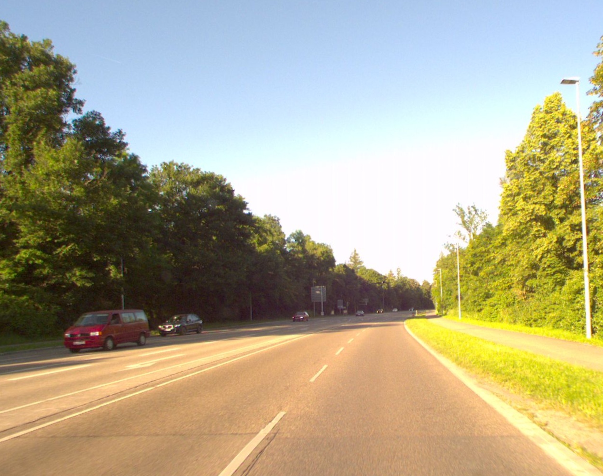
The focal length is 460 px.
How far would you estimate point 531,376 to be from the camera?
889 cm

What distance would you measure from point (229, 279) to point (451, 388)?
1697 inches

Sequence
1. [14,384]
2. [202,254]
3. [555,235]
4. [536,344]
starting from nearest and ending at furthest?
[14,384], [536,344], [555,235], [202,254]

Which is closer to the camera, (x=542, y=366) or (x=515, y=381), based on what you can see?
(x=515, y=381)

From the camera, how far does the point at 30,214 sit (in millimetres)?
33457

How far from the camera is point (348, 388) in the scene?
8560mm

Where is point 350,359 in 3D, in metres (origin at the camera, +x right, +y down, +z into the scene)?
(1.56, 3.66, 13.69)

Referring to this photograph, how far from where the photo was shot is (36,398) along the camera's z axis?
905cm

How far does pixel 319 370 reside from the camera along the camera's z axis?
1142 centimetres

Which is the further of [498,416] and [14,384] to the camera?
[14,384]

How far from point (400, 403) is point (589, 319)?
42.6ft

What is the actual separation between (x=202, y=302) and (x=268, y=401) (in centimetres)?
5597

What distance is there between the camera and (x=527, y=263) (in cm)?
2654

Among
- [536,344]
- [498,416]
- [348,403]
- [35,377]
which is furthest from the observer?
[536,344]

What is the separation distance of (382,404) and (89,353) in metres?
17.8

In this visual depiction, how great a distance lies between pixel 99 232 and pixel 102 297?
946cm

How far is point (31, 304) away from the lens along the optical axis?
35312mm

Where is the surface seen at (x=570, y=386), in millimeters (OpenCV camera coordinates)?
(4923, 2641, 7567)

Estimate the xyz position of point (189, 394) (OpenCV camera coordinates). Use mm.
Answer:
(-2019, 2873, 8647)

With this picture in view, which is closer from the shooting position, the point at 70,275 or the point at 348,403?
the point at 348,403

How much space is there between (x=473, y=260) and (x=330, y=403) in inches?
1956

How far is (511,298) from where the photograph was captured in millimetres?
35005

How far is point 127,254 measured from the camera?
137ft
